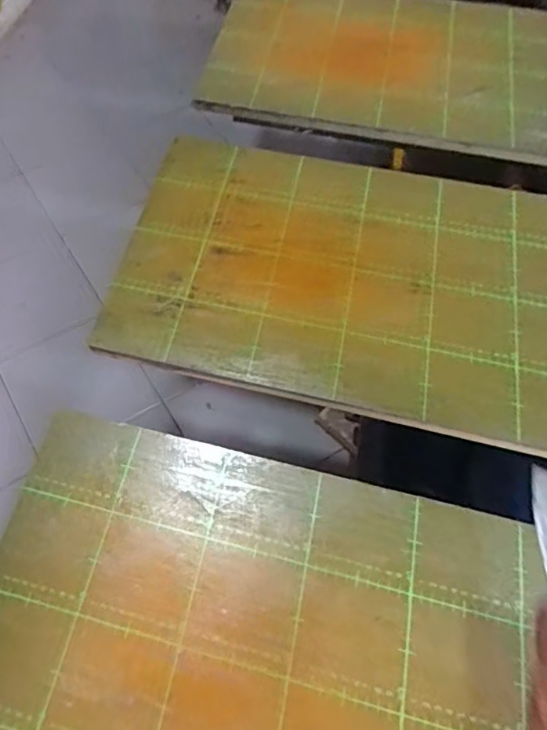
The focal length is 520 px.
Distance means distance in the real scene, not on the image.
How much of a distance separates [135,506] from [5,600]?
15.1cm

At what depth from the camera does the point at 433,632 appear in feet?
1.68

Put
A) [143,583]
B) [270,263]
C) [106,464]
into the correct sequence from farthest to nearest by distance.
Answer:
1. [270,263]
2. [106,464]
3. [143,583]

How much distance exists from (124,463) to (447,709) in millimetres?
374

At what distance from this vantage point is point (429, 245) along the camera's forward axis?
751mm

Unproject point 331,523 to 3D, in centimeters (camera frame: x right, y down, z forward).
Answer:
(5.3, 16.2, 54.6)

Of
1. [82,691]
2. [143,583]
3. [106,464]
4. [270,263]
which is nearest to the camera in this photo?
[82,691]

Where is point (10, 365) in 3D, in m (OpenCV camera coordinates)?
(-0.853, 0.000, 1.568)

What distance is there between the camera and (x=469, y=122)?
0.87 metres

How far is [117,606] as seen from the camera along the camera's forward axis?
1.574ft

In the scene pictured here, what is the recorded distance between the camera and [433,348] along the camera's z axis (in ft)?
2.22

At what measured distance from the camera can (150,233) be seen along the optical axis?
0.72 m

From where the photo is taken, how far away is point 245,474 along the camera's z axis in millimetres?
563

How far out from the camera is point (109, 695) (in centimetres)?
44.1

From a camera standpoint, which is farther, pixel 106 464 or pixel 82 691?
pixel 106 464

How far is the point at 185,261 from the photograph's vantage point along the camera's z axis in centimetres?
69.6

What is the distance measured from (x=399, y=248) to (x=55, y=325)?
4.121ft

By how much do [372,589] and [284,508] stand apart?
0.363 feet

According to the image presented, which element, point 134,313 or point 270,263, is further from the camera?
point 270,263

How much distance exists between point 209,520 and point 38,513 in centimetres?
17.9

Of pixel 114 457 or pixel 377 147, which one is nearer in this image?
pixel 114 457

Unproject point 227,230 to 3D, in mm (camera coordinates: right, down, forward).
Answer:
(-71, -185, 729)

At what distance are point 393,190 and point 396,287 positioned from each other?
0.17 meters
